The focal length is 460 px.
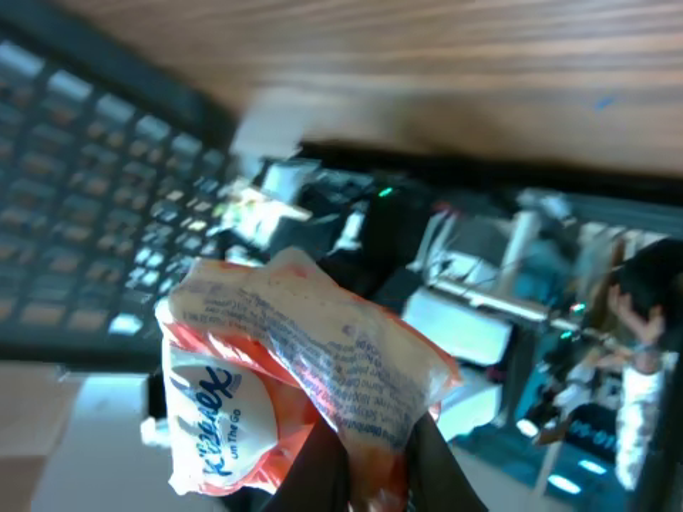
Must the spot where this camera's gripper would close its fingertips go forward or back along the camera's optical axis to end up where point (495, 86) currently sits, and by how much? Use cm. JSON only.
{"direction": "forward", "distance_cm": 13.6}

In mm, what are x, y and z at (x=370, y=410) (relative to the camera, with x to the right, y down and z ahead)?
(5, 27, 80)

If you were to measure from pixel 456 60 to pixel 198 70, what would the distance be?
0.25 metres

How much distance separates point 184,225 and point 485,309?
13.03 inches

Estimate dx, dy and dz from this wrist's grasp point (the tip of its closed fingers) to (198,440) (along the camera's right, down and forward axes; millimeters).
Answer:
(-39, 6, 9)

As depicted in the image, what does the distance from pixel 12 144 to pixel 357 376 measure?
38.7 cm

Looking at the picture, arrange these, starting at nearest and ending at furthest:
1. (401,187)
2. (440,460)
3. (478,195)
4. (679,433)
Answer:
(440,460) < (679,433) < (478,195) < (401,187)

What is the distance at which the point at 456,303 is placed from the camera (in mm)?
463

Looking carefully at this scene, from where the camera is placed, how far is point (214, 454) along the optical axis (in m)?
0.10

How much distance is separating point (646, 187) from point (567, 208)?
0.05 m

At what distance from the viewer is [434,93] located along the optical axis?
0.27 metres

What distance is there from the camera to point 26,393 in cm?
81.5

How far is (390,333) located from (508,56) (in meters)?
0.17

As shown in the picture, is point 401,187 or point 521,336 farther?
point 521,336

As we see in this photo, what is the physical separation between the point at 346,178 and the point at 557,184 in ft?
0.65

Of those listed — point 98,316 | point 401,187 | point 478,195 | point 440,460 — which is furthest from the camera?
point 98,316

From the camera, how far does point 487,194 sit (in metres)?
0.33

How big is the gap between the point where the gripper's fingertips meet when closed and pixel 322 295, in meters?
0.03

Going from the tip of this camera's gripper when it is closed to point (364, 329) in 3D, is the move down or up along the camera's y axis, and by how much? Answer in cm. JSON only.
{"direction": "up", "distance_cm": 2.1}

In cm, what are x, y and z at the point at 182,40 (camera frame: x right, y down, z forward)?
(-11.2, -15.4, 33.7)

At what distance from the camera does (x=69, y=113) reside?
1.263ft

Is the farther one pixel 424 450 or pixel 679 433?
pixel 679 433

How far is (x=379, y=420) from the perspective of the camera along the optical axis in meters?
0.08

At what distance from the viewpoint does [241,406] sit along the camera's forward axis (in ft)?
0.32

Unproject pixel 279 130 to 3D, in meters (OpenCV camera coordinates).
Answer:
(-0.063, -0.131, 0.485)

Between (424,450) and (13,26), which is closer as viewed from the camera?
(424,450)

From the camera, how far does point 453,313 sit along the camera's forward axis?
1.513 feet
